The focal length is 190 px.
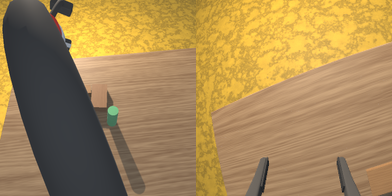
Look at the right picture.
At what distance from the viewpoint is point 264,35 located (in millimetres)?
1295

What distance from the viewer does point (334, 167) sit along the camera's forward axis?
0.281 m

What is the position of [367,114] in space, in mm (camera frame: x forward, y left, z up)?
(284, -115, -24)

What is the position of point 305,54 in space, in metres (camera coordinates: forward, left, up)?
(1.151, -0.068, 0.267)

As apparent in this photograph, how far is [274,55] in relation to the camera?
1222 millimetres

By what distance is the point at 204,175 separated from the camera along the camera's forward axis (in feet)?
3.930

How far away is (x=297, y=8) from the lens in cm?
126.4

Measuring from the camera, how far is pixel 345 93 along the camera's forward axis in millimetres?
304

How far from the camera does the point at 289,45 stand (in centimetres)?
120.5

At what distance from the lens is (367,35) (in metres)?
1.051

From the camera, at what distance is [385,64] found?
0.960 feet
